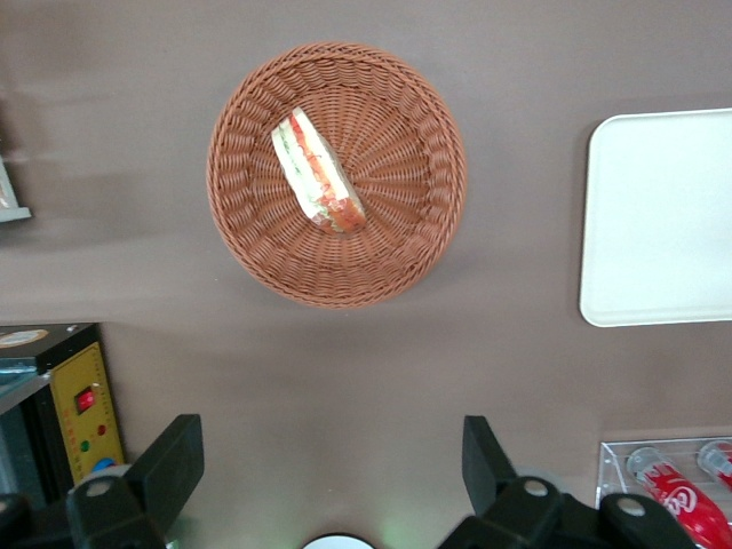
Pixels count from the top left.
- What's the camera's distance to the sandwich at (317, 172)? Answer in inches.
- It's 17.6 in away.
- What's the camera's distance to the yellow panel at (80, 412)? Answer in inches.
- It's 21.5 in away.
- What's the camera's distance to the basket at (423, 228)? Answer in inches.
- It's 21.1 in away.
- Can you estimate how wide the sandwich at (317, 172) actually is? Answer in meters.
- The sandwich at (317, 172): about 0.053 m.
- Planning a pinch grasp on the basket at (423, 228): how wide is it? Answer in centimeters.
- Just about 28.9 cm.
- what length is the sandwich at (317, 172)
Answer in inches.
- Around 5.8 in long.
